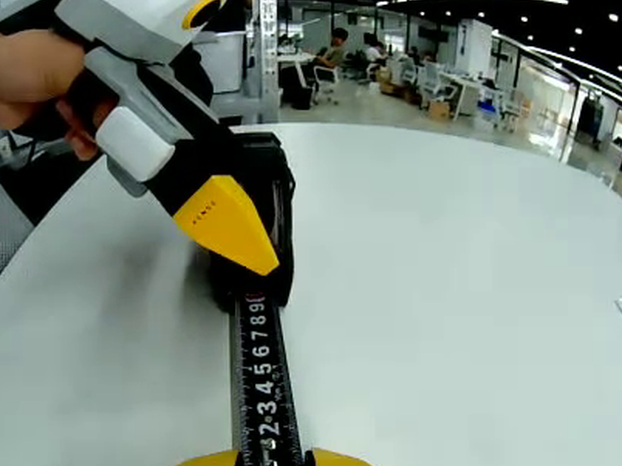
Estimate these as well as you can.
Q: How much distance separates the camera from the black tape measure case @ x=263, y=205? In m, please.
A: 0.169 m.
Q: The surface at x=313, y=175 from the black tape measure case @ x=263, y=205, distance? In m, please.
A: 0.189 m.
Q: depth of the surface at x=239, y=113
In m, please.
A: 0.937 m.
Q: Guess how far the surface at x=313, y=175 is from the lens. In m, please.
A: 0.351 m.
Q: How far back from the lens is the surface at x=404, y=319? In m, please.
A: 0.188 m.
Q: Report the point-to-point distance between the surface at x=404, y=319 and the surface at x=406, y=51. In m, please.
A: 6.062 m.
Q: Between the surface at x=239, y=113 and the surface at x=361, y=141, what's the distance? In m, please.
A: 0.592 m.
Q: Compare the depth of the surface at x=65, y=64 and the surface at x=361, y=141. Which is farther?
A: The surface at x=361, y=141.
